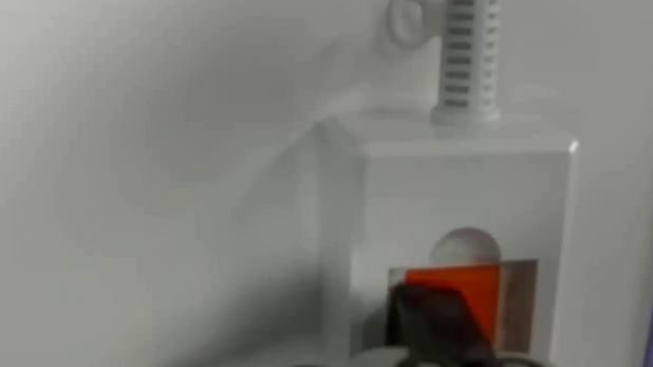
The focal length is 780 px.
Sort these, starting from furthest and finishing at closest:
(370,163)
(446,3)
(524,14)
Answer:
(524,14)
(446,3)
(370,163)

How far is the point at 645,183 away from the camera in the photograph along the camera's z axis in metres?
0.209

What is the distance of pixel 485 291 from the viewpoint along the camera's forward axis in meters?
0.159

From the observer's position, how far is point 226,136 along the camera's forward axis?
0.186 metres

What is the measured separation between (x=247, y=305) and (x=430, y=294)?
0.187ft

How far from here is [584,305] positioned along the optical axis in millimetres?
216

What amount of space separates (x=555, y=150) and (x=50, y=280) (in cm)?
12.2

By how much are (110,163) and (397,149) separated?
0.073 metres

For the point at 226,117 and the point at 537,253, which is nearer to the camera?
the point at 537,253

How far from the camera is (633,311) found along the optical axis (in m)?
0.219

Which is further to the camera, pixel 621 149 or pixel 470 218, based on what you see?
pixel 621 149

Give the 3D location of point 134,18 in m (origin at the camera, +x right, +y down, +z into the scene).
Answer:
(-0.043, -0.037, 0.175)

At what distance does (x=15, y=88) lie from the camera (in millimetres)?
175

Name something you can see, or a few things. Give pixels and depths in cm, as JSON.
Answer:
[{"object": "white power strip", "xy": [468, 175], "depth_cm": 15.1}, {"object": "red-orange rocker switch", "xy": [484, 296], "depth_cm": 15.9}]

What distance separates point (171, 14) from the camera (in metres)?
0.177

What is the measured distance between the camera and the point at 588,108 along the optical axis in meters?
0.200

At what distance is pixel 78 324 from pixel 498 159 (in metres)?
0.112

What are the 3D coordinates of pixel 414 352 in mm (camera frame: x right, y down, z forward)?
(15, 30, 135)
